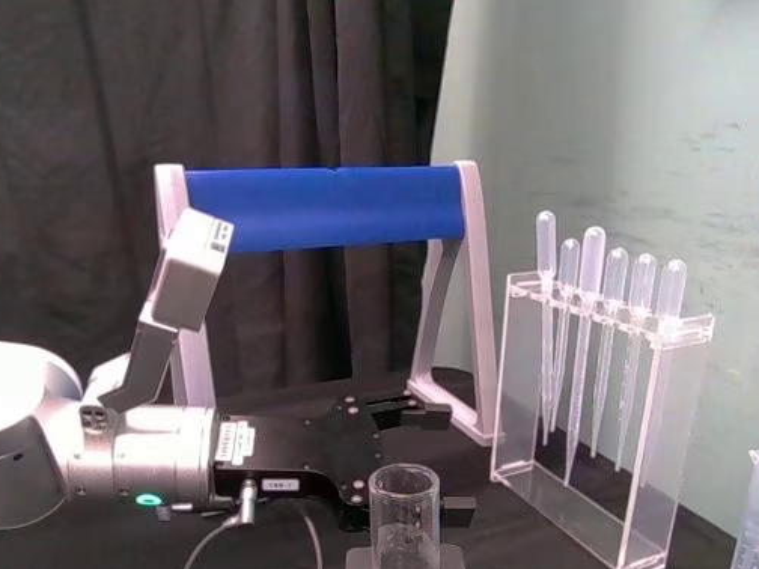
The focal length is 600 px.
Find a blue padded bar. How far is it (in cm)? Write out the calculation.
Location: (300, 208)
Edge pixels: (324, 169), (326, 245)
Size in pixels = √((326 − 324)² + (245 − 169)²) = 76 px
Physical size ≈ 6.7 cm
Depth = focal length × physical size ÷ size in pixels = 600 × 6.7 ÷ 76 = 52.9 cm
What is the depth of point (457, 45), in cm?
125.1
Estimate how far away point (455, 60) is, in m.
1.26
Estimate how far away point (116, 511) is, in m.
0.51
